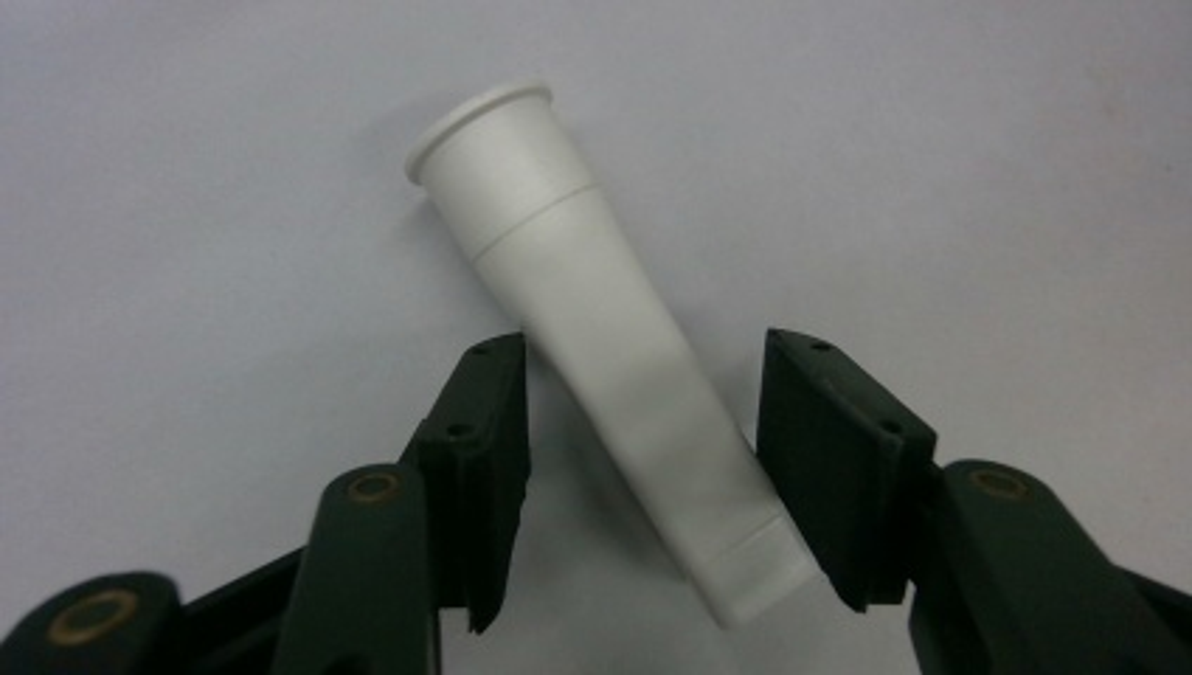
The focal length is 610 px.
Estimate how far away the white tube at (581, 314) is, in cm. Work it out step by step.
True span ≈ 9.0 cm
Opposite edges: (462, 104), (753, 618)
Span in pixels = √((753 − 462)² + (618 − 104)²) = 591 px
Depth = focal length × true span / span in pixels = 610 × 9.0 / 591 = 9.3 cm
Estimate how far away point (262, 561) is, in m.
0.10
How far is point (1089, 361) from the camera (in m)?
0.13
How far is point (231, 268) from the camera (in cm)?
10.5
